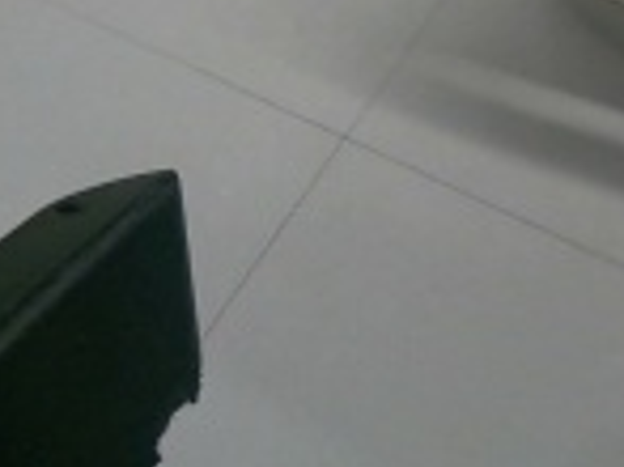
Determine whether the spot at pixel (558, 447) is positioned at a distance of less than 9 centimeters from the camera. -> No.
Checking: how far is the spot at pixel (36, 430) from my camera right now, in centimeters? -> 7.4 centimeters.
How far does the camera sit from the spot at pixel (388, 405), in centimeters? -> 16.8 centimeters.
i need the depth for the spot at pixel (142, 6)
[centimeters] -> 22.3 centimeters.
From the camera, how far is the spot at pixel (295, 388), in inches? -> 6.9 inches.
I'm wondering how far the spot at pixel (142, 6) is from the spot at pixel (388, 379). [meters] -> 0.108 meters.
